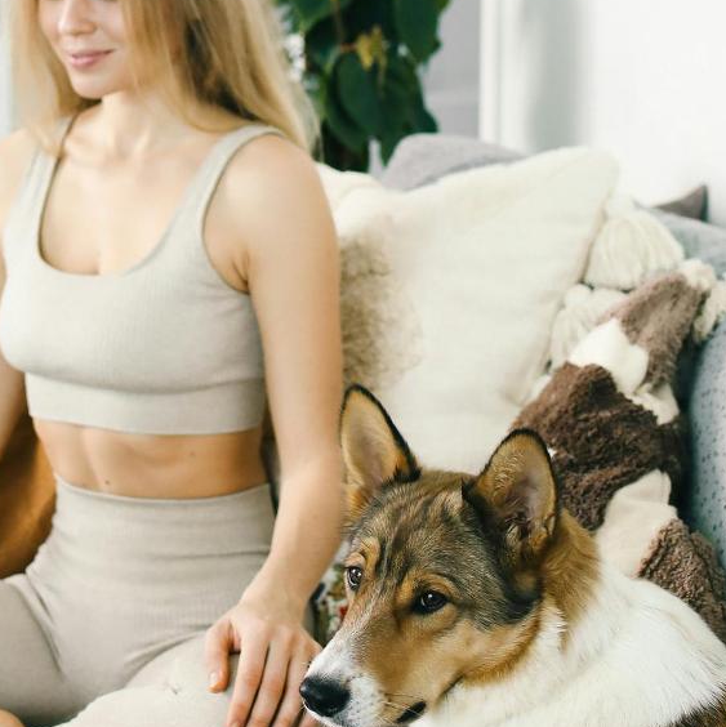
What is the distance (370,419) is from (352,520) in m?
0.10

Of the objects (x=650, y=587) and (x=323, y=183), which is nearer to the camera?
(x=650, y=587)

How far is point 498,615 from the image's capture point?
1.30 m

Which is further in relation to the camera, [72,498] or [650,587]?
[72,498]

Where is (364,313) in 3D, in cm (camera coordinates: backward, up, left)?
(-195, 5, 0)

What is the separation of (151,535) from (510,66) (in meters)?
1.64

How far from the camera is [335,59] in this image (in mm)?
3349

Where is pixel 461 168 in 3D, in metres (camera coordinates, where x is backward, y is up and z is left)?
(-2.38, 0.26, -0.13)

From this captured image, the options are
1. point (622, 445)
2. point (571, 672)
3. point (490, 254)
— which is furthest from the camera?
point (490, 254)

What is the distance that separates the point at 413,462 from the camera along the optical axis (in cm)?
139

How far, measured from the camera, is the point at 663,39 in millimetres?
2509

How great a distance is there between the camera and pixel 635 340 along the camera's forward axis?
5.49 feet

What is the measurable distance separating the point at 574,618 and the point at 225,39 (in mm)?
889

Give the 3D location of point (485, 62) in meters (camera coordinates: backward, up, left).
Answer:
(-3.40, 0.58, -0.23)

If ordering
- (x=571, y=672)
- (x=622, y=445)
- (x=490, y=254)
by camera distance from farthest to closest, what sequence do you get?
(x=490, y=254), (x=622, y=445), (x=571, y=672)

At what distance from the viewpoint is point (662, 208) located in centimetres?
224

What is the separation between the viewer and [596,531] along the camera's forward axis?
1585mm

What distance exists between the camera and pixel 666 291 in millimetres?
1706

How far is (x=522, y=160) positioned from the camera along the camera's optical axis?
2147 mm

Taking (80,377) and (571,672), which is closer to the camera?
(571,672)

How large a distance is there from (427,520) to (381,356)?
0.62m

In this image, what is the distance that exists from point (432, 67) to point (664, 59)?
2189 millimetres

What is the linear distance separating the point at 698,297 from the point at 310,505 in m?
0.42
